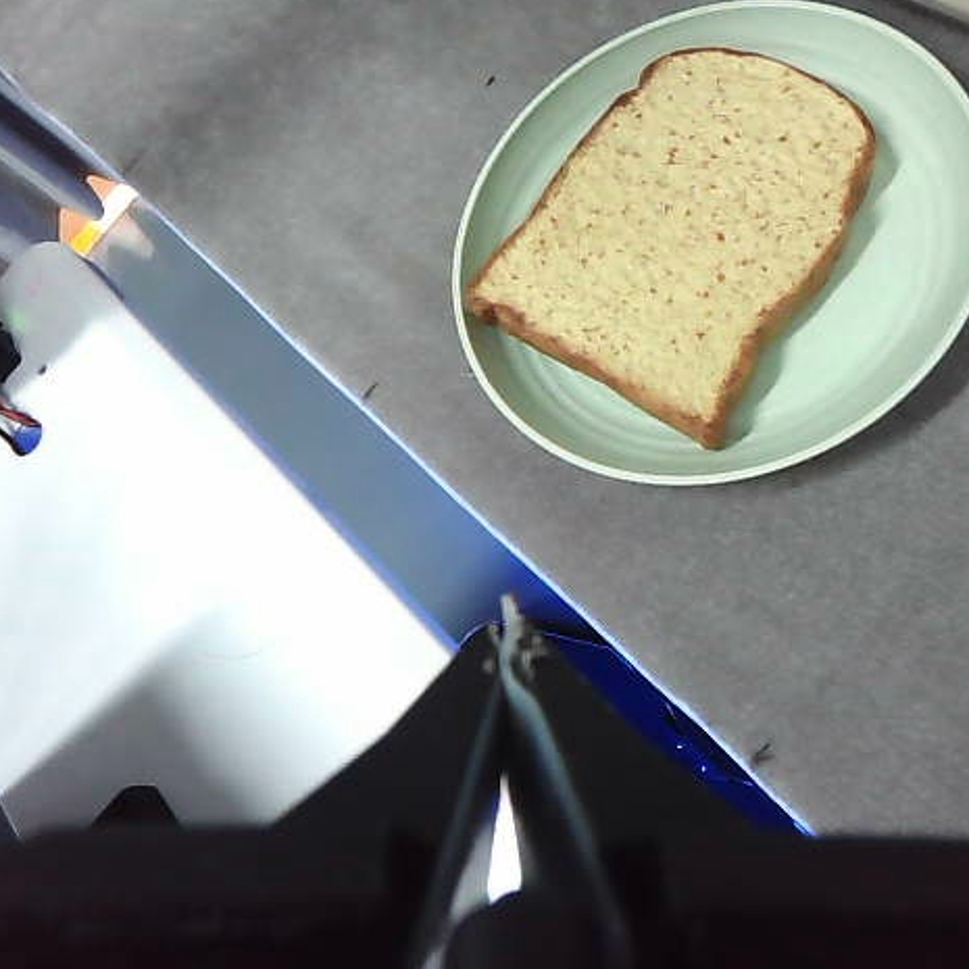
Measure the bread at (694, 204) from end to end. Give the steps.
Real span ≈ 14.3 cm
Opposite edges: (589, 374), (783, 63)
Apparent span = √((783 − 589)² + (374 − 63)²) = 367 px
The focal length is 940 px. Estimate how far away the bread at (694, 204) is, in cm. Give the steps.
Distance = focal length × real span / apparent span = 940 × 14.3 / 367 = 36.6 cm
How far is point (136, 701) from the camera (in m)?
0.400
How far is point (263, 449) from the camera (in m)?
0.419
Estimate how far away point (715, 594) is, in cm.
33.1
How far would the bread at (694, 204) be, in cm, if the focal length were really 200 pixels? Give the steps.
Distance = focal length × real span / apparent span = 200 × 14.3 / 367 = 7.8 cm
